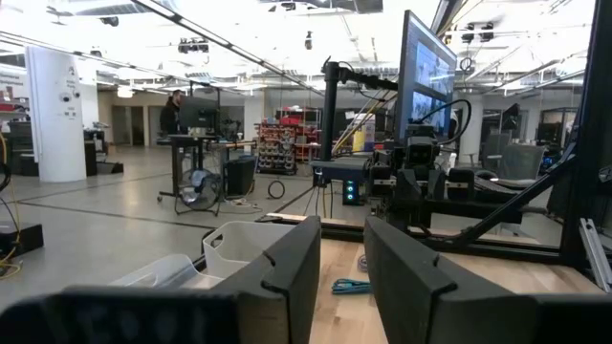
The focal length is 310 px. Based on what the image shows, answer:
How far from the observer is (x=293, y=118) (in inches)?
221.25

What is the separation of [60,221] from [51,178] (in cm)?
220.1

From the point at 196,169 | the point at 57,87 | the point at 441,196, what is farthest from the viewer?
the point at 57,87

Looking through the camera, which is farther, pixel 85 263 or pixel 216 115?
pixel 216 115

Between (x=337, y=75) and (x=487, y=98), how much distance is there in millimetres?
4980

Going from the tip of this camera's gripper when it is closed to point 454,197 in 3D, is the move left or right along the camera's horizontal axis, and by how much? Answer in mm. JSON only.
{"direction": "right", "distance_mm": 264}

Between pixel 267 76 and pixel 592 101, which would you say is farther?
pixel 267 76

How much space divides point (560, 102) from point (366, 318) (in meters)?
6.010

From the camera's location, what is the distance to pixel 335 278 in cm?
56.1

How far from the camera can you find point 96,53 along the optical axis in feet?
17.252

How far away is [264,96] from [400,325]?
5917mm

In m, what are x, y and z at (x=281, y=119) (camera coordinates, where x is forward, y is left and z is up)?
(5.519, 0.479, 0.970)

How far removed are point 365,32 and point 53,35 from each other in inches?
194.45

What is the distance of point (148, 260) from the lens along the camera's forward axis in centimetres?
250.8

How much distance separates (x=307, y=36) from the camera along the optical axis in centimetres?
517.6

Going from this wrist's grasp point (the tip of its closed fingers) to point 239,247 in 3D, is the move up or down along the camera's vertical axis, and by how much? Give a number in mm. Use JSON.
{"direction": "down", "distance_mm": 127}

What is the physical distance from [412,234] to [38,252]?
3.119m

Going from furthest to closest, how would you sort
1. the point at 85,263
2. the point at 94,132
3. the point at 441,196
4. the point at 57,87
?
the point at 94,132 > the point at 57,87 > the point at 85,263 > the point at 441,196

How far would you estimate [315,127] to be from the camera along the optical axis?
18.384ft

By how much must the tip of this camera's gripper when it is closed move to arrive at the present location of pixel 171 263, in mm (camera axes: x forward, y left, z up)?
(328, 204, -107)

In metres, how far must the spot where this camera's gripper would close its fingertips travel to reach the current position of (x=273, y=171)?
5.569

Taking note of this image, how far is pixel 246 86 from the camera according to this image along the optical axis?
572.0 centimetres

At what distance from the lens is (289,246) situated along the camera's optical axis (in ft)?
0.266

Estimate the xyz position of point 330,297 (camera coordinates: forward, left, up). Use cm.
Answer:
(49.5, -3.5, -19.7)

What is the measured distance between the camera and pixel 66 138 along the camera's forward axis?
485.0 centimetres

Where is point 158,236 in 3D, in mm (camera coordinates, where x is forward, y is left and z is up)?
(2982, 1453, -600)

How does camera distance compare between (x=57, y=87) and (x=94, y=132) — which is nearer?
(x=57, y=87)
